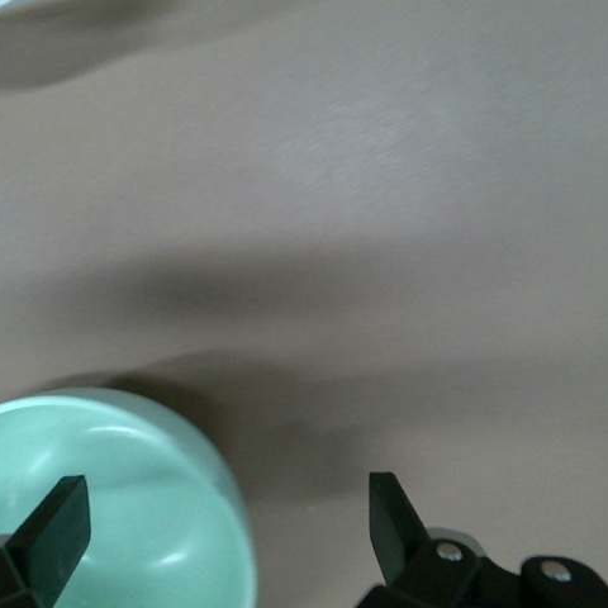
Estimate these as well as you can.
### If I wanted my jaws lined up with the green bowl at x=170, y=545, how far would I slide sideways? (in centimetres) A rough figure will do.
left: 3

### Tell me whether the hand should shift up or down, as the wrist camera sees it, to point at the green bowl at x=170, y=545.
down

### Quick check: fingertips to the green bowl at x=170, y=545, along the approach axis, how far? (in centimetres) A rough figure will do. Just the number.
5

